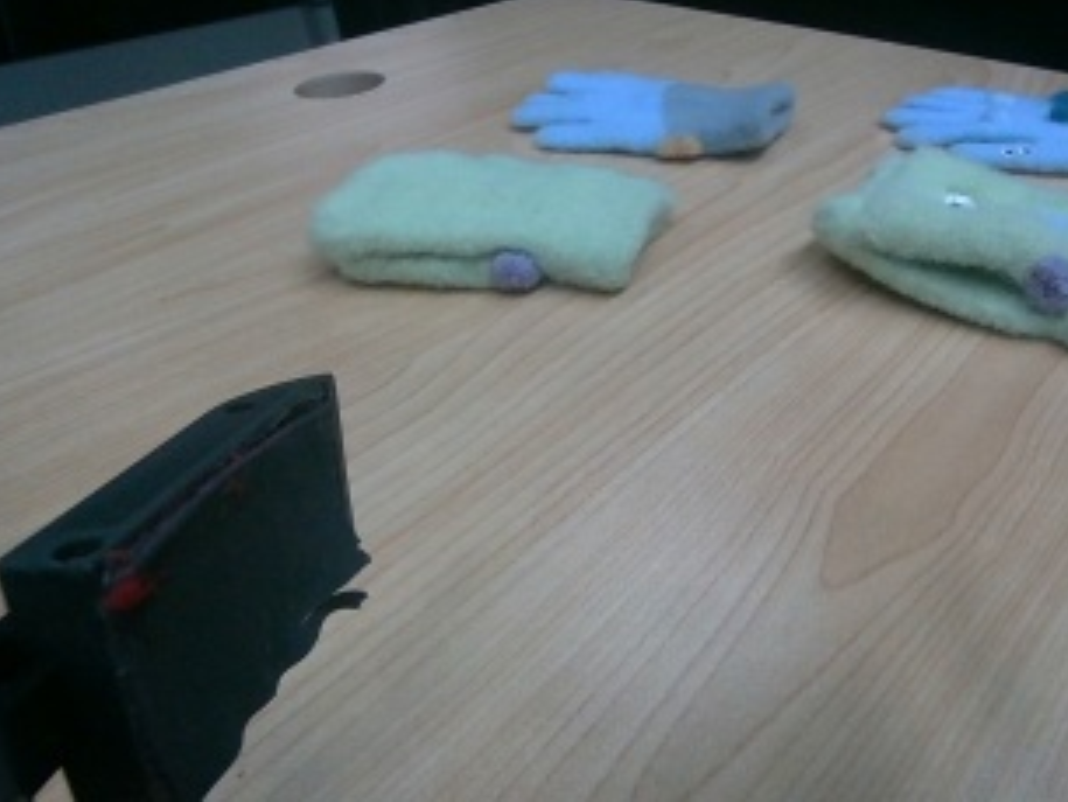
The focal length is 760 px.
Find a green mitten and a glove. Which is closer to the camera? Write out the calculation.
Green mitten: at (442, 218), depth ≈ 24.4 cm
Glove: at (600, 110), depth ≈ 35.2 cm
Comparison: 24.4 < 35.2
Closer to the camera: green mitten
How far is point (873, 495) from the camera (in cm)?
17.3
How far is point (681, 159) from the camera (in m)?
0.33
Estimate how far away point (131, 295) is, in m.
0.25
